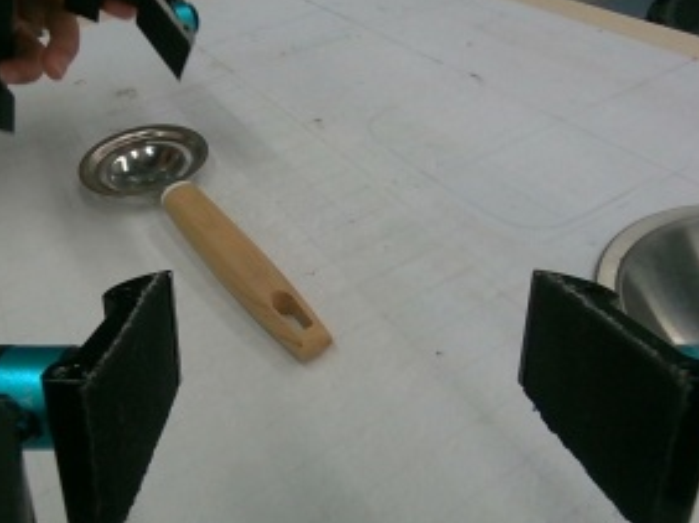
To fit around the wooden handle at <241, 266>, the fingers should spread 0.021 m.
The camera depth at the wooden handle at <241, 266> is 0.232 m.
distance from the wooden handle at <241, 266> to the scoop at <147, 159> is roughly 0.132 m
